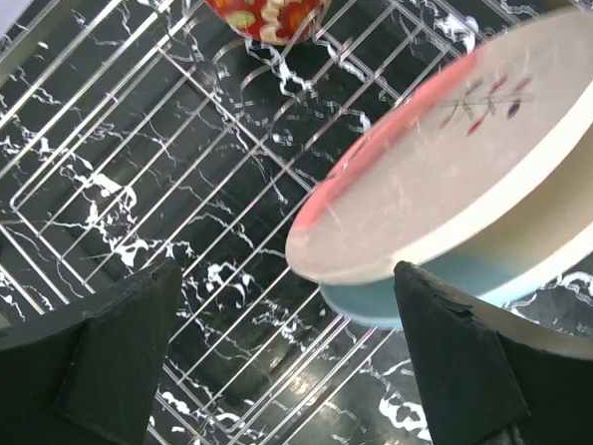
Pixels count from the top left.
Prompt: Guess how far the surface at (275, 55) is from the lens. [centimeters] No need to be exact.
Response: About 36 cm

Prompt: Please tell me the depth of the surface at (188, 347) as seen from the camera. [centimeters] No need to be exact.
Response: About 35 cm

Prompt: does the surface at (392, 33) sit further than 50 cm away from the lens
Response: No

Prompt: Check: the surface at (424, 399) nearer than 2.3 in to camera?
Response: No

